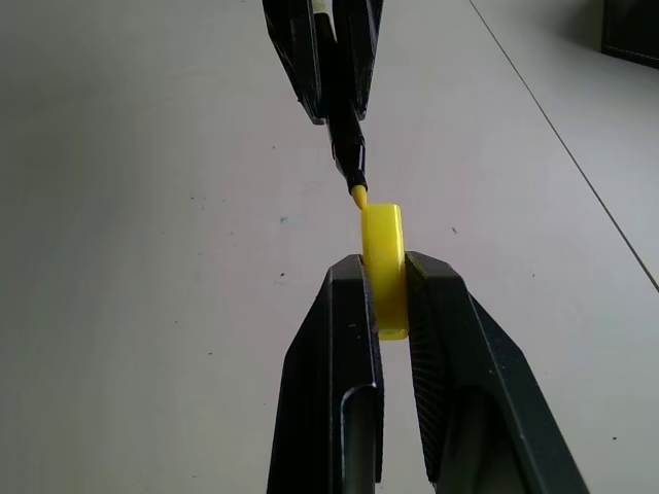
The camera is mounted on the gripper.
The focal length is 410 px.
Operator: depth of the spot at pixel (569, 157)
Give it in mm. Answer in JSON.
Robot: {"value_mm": 282}
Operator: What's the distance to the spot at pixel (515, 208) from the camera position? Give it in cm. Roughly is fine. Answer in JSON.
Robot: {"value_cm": 25}
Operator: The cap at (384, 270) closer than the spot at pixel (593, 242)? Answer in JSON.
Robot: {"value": true}
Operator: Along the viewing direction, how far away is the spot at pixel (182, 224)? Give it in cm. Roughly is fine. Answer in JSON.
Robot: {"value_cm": 23}
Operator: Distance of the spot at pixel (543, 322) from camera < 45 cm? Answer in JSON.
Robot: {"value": true}
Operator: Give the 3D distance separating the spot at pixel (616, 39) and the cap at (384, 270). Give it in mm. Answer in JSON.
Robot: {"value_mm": 382}
